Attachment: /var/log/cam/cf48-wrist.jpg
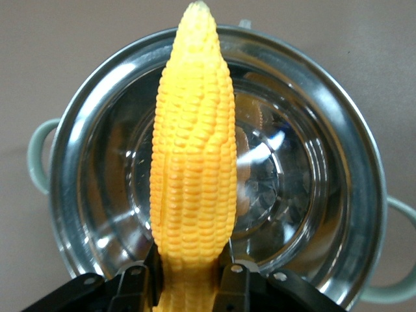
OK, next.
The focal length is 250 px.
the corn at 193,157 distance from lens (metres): 0.110
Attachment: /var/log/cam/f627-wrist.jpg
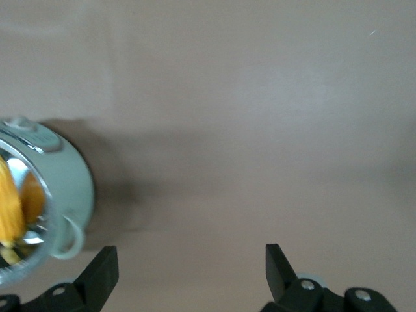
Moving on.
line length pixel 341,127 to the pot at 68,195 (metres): 0.471
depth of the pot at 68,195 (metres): 0.387
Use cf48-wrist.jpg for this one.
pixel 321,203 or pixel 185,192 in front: pixel 185,192
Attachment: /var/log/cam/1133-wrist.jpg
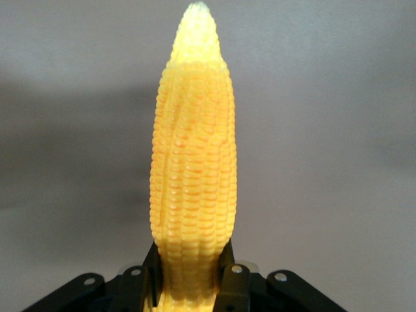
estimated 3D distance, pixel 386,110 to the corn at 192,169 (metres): 0.310
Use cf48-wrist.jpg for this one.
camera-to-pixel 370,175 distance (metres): 0.149
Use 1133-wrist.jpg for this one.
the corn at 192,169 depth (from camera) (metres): 0.122
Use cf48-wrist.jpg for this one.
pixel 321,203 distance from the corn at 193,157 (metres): 0.126
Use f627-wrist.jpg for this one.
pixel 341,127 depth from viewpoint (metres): 0.447
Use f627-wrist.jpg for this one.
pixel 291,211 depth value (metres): 0.475
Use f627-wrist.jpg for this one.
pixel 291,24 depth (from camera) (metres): 0.423
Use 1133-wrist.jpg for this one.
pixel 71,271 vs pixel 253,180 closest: pixel 253,180
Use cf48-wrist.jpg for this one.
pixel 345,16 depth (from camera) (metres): 0.261
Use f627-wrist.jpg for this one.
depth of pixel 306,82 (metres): 0.438
